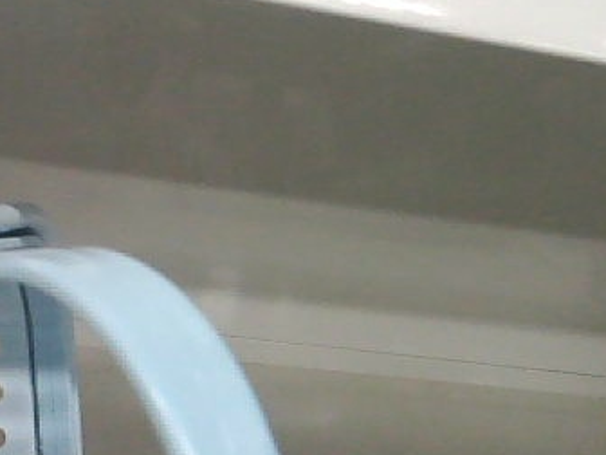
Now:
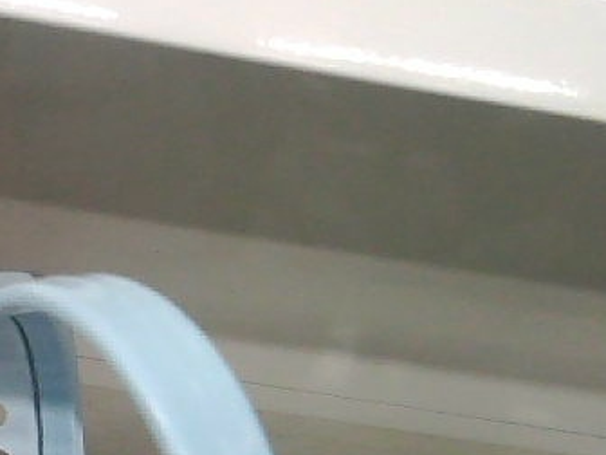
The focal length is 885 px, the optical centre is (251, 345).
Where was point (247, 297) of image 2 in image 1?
[120, 237]
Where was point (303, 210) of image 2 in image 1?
[173, 145]
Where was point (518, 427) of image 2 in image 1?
[393, 357]
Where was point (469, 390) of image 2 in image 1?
[346, 324]
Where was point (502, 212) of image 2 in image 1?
[371, 144]
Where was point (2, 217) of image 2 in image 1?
out of view
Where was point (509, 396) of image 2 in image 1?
[384, 327]
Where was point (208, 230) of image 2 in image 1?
[74, 168]
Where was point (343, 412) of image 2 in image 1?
hidden
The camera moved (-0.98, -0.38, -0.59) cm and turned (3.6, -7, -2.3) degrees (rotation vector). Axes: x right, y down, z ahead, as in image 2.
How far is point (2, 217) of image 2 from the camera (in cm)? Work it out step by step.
Same point in image 1: out of view, so can't triangulate
Estimated depth: about 59.0 cm
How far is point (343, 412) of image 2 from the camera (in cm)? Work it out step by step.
Same point in image 1: hidden, so can't triangulate
Estimated depth: about 63.4 cm
